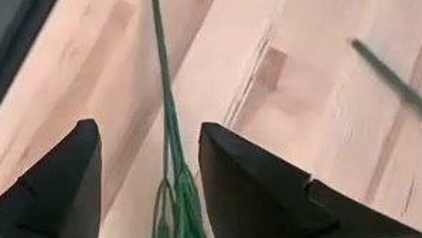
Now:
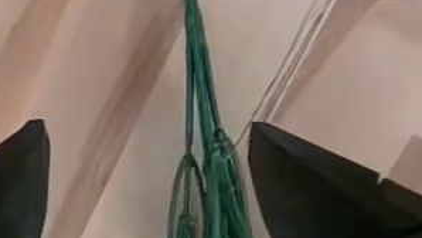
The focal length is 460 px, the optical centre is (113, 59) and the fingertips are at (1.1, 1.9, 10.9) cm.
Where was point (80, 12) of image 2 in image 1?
[100, 94]
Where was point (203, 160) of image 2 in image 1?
[173, 182]
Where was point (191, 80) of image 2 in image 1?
[167, 133]
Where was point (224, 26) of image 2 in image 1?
[186, 105]
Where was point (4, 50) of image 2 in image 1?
[51, 116]
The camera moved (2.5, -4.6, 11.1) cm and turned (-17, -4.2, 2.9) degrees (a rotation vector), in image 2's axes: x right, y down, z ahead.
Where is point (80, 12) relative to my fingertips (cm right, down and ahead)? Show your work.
Same point in image 1: (100, 94)
Lens distortion: small
Corrected for the turn = (100, 94) rotated by (17, 4.2, -2.9) degrees = (132, -45)
Shift in y = -45 - 12 = -57 px
Pixels from centre = -45 - 59 = -104 px
Depth = (focal length * move down - pixels from centre * move ahead) / shift = (460 * (-4.6) - (-104) * 11.1) / (-57) = (-2116 - (-1154.4)) / (-57) = -961.6 / (-57) = 16.9 cm
Right of the camera = (x - centre x) * depth / focal length = (80 - 113) * 16.9 / 460 = -1.2 cm
Down from the camera = (y - centre y) * depth / focal length = (12 - 59) * 16.9 / 460 = -1.7 cm
From the fingertips = (right, down, depth) - fingertips = (-1.2, -1.7, 16.9) - (1.1, 1.9, 10.9) = (-2.3, -3.6, 6.0) cm
Between the fingers? no
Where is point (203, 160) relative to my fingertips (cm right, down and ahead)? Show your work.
Same point in image 1: (173, 182)
Lens distortion: small
Corrected for the turn = (173, 182) rotated by (17, 4.2, -2.9) degrees = (208, 39)
Shift in y = 39 - 160 = -121 px
Pixels from centre = 39 - 59 = -20 px
Depth = (focal length * move down - pixels from centre * move ahead) / shift = (460 * (-4.6) - (-20) * 11.1) / (-121) = (-2116 - (-222)) / (-121) = -1894 / (-121) = 15.7 cm
Right of the camera = (x - centre x) * depth / focal length = (203 - 113) * 15.7 / 460 = 3.1 cm
Down from the camera = (y - centre y) * depth / focal length = (160 - 59) * 15.7 / 460 = 3.4 cm
From the fingertips = (right, down, depth) - fingertips = (3.1, 3.4, 15.7) - (1.1, 1.9, 10.9) = (2.0, 1.5, 4.8) cm
Between the fingers? no
